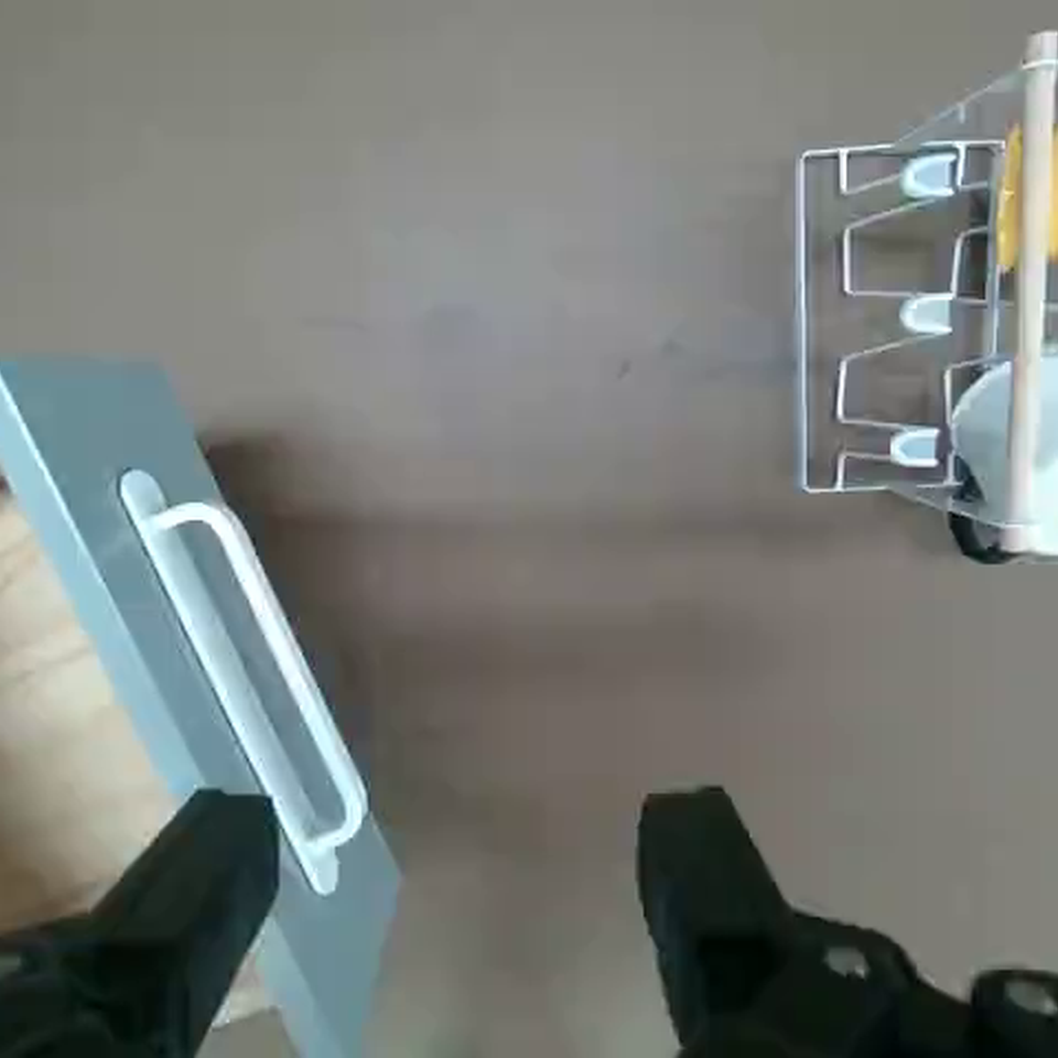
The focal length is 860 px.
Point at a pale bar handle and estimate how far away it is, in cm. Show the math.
Pixel: (294, 649)
Opposite edges: (178, 506), (343, 847)
Span in pixels = √((343 − 178)² + (847 − 506)²) = 379 px
Real span ≈ 16.7 cm
Depth = focal length × real span ÷ span in pixels = 860 × 16.7 ÷ 379 = 37.9 cm
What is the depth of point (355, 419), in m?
0.604
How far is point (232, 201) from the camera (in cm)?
57.6
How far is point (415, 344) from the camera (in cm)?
59.3
